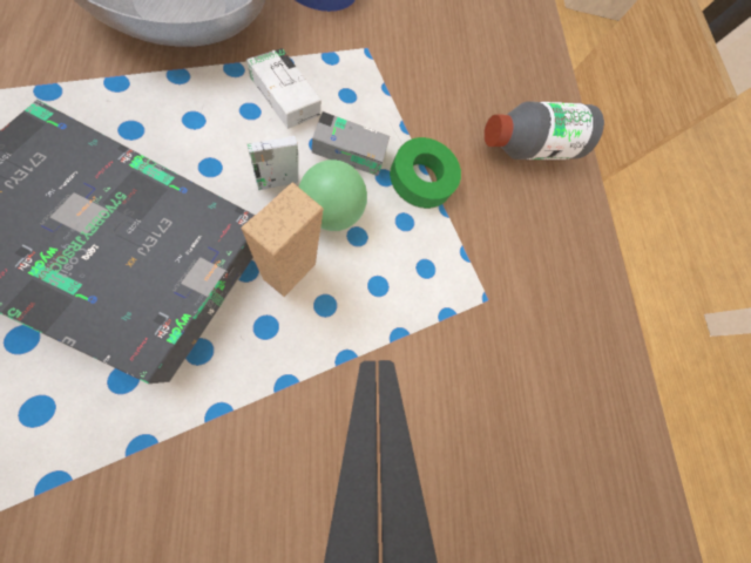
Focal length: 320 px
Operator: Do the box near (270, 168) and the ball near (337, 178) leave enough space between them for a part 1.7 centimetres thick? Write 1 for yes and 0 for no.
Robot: 0
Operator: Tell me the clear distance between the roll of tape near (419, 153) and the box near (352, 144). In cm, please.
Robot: 1.0 centimetres
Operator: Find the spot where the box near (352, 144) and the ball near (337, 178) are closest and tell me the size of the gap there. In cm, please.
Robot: 2.5 centimetres
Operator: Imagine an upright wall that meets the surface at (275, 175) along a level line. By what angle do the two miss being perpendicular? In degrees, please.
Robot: 90°
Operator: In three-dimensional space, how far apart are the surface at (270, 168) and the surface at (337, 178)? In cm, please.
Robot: 6.2 centimetres
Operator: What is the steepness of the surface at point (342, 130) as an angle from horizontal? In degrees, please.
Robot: 0°
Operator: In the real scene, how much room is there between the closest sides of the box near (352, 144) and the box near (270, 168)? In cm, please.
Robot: 2.9 centimetres
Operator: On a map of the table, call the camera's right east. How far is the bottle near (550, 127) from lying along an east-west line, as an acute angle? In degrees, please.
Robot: 10°
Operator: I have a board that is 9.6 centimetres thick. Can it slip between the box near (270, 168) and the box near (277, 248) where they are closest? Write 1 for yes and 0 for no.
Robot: 0
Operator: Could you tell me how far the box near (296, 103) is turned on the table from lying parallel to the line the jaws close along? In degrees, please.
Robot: 54°
